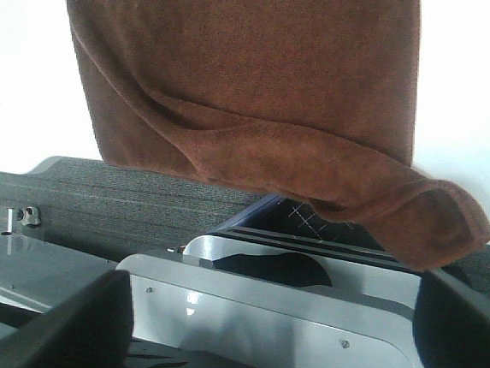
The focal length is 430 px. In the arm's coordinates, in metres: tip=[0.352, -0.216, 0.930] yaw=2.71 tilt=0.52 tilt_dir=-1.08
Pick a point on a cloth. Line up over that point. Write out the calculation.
Cloth: at (286, 97)
Spot straight below the gripper: (380, 222)
Offset right in the picture: about -0.070 m
Offset up in the picture: about 0.087 m
Picture right, in the arm's axes = (cos(yaw), sin(yaw)) = (cos(2.71), sin(2.71)) = (-0.908, 0.418)
Picture up, in the arm's axes = (-sin(yaw), cos(yaw)) = (-0.418, -0.908)
Move = offset right * picture right + offset up * picture up = -0.070 * (-0.908, 0.418) + 0.087 * (-0.418, -0.908) = (0.027, -0.108) m
Target = tip + move = (0.352, -0.216) + (0.027, -0.108) = (0.379, -0.324) m
Length of the move = sqrt(0.027^2 + (-0.108)^2) = 0.111 m
Already lined up (within 0.02 m)? 0.111 >= 0.02, so no
